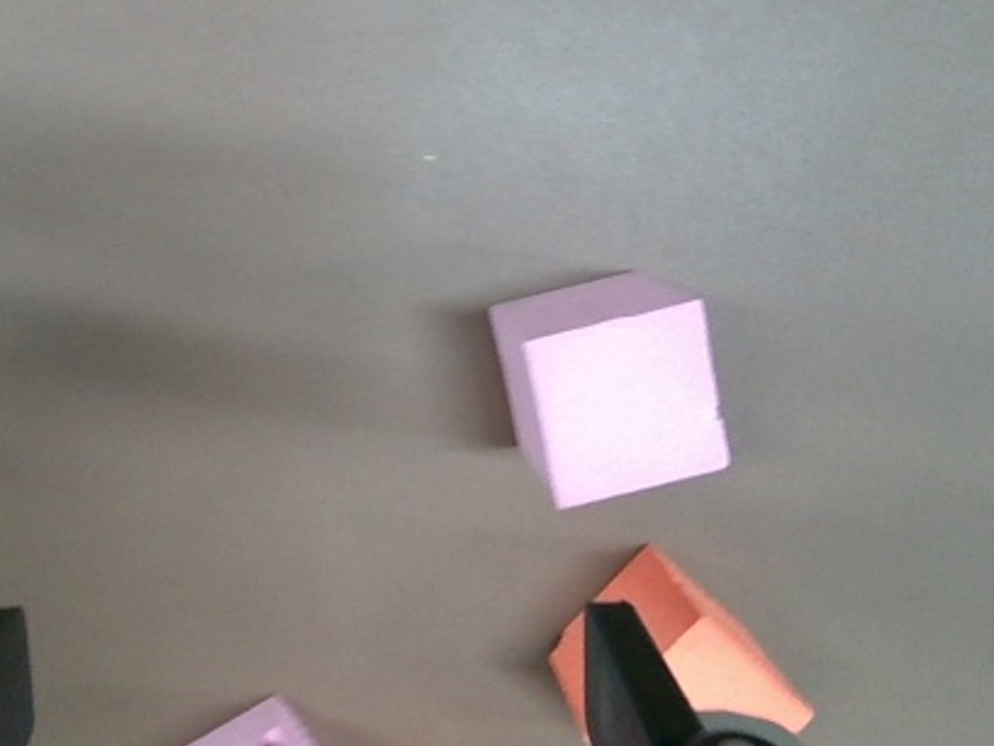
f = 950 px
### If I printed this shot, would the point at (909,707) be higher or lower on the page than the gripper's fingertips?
lower

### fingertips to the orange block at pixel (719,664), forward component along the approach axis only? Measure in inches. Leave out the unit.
6.0

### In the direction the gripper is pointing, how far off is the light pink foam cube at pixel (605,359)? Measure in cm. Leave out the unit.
14.2

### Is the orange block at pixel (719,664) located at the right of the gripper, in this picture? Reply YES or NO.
YES

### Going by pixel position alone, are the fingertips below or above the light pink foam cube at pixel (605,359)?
below

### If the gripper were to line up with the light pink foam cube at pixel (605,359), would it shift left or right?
right

